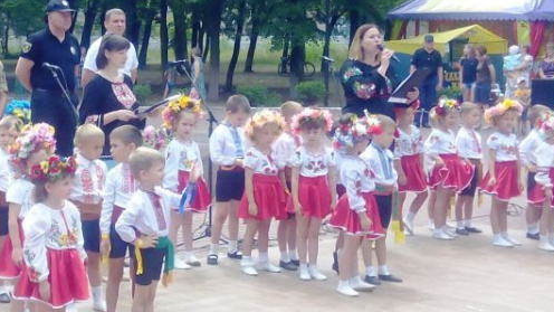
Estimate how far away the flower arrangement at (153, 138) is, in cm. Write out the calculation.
Opposite edges: (159, 126), (159, 151)
Real size ≈ 22.0 cm
Apparent size = 151 - 126 = 25 px
Focal length ≈ 990 px
Distance from the camera = focal length · real size / apparent size = 990 · 22.0 / 25 = 871.2 cm
